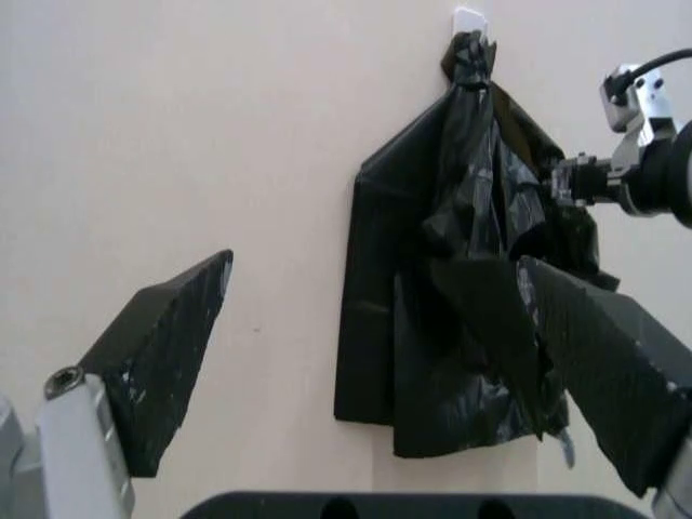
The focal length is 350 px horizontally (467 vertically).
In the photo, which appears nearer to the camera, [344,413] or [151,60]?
[151,60]

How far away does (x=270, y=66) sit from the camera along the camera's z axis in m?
0.426

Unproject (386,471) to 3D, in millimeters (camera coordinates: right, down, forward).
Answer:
(58, 225, 494)

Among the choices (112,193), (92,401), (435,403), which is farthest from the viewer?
(435,403)

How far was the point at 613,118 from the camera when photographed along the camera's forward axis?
0.372m

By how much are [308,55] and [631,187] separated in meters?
0.373

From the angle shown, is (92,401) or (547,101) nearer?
(92,401)

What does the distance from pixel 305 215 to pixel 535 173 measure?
0.308 metres

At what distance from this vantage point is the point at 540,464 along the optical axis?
57.1cm

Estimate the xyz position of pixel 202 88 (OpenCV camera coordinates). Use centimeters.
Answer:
(-16.7, -15.0, 40.6)

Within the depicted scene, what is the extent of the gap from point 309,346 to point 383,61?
29.9 cm

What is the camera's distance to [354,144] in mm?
460

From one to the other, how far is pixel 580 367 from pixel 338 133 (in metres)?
0.395

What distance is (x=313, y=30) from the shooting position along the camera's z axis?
1.437 ft

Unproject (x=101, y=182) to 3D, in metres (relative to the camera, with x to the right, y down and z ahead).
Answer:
(-0.270, -0.064, 0.381)

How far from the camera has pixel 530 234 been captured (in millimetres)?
453

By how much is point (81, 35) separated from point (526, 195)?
537 millimetres

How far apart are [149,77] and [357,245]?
0.921 feet

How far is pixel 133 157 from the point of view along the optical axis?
0.389 meters

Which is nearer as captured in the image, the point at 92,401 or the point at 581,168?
the point at 92,401

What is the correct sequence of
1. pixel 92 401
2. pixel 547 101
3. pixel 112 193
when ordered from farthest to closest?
pixel 547 101 → pixel 112 193 → pixel 92 401

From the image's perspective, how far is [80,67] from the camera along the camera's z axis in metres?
0.371

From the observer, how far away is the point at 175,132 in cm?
40.0
